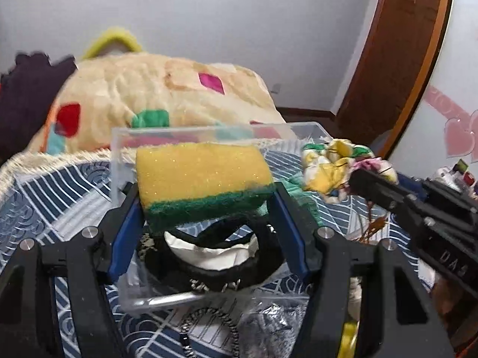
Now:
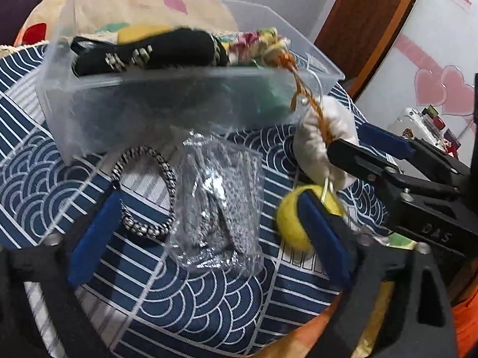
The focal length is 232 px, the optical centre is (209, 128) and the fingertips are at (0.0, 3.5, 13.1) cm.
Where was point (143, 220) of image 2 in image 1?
out of view
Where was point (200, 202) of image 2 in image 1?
[261, 355]
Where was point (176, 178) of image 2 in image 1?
[238, 331]
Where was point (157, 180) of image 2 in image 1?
[221, 329]
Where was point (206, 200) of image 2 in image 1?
[265, 354]
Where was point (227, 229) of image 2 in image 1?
out of view
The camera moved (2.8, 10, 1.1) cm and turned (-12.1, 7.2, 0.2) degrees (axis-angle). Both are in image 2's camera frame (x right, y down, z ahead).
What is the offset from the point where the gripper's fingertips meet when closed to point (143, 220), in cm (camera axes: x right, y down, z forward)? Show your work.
Match in image 1: out of view, so can't triangulate
Estimated depth ≈ 13.9 cm
Right of the camera ≈ -4.4 cm
Down from the camera ≈ 6.1 cm
Offset = (right, down, depth) - fingertips = (-4.4, 6.1, 13.9) - (0.0, 3.5, 13.1) = (-4.4, 2.6, 0.8) cm
Is that point where the fingertips would close? no
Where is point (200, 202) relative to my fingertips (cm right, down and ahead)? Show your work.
Match in image 1: (261, 355)
Lens distortion: too large to triangulate
Estimated depth ≈ 12.7 cm
Right of the camera = (x - centre x) * depth / focal length = (200 - 209) * 12.7 / 232 = -0.5 cm
Down from the camera = (y - centre y) * depth / focal length = (202 - 128) * 12.7 / 232 = 4.1 cm
Offset = (right, down, depth) - fingertips = (-0.5, 4.1, 12.7) - (0.0, 3.5, 13.1) = (-0.5, 0.6, -0.4) cm
Is that point where the fingertips would close? yes
